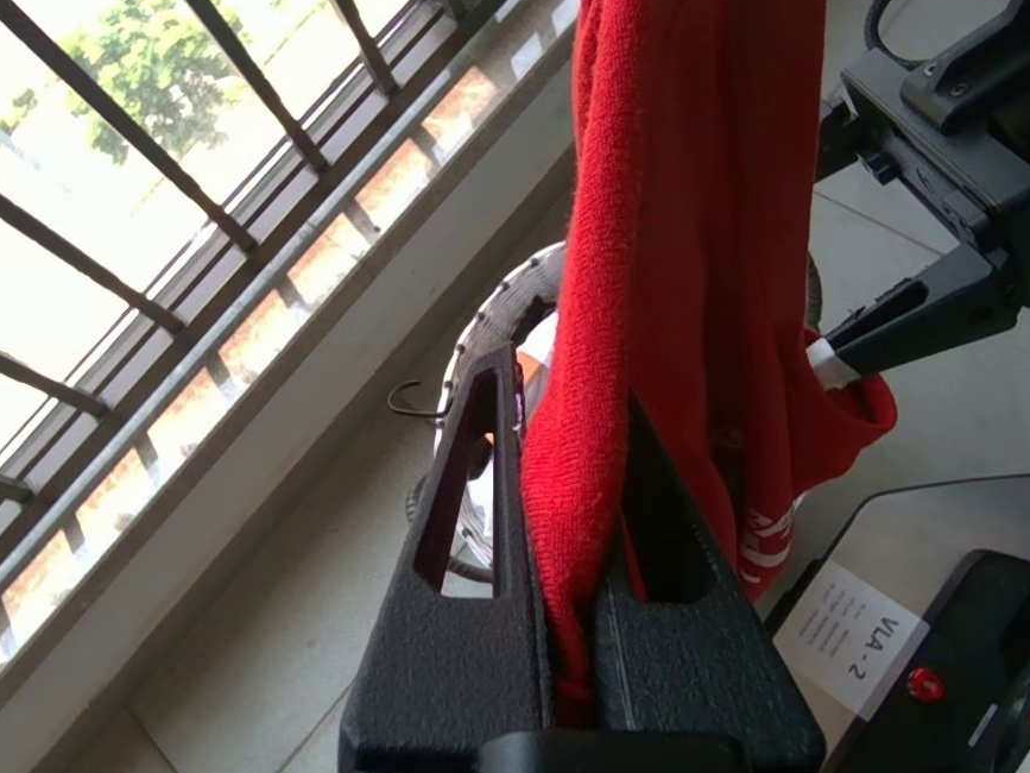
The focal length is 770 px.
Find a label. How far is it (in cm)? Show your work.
Location: (848, 636)
Edge pixels: (817, 684), (879, 591)
Span in pixels = √((879 − 817)² + (684 − 591)²) = 112 px
Actual span ≈ 10.0 cm
Depth = focal length × actual span ÷ span in pixels = 770 × 10.0 ÷ 112 = 68.8 cm
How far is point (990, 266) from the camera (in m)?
0.245
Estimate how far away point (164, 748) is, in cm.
108.6
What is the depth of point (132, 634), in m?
1.028
